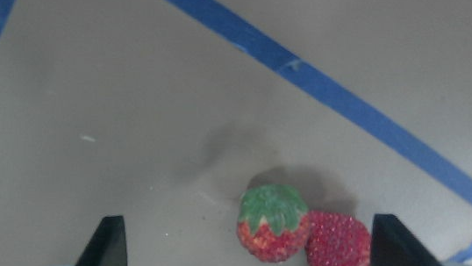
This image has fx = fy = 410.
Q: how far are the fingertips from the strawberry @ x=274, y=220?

roughly 0.013 m

